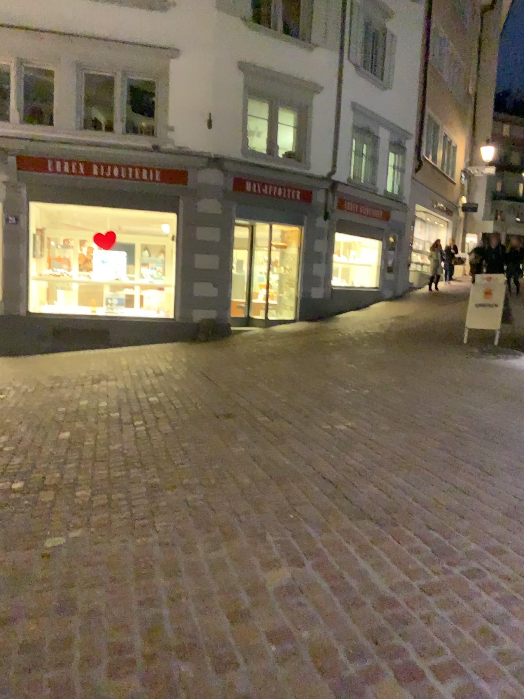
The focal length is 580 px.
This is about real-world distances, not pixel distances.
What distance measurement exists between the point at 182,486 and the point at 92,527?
0.67 metres

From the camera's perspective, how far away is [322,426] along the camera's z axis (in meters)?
4.77

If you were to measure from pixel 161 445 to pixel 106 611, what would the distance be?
231cm

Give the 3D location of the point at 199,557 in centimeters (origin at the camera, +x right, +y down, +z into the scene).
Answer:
(-28, 97, 262)

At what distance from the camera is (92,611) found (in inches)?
88.1

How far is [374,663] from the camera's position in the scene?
6.05ft

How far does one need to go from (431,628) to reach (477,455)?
2.01 meters

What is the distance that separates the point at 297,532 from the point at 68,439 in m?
2.72

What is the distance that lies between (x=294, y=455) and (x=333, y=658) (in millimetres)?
2155

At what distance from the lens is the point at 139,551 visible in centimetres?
271

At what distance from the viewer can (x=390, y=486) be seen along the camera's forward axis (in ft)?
11.0

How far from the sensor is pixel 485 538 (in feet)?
8.68

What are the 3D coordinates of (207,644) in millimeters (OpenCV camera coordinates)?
(-185, 1047, 2002)

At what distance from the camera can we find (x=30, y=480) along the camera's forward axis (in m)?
3.87

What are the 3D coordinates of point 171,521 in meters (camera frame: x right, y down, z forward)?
(-0.47, 0.94, 3.03)

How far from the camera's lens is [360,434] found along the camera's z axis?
448cm

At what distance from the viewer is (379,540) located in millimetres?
2674
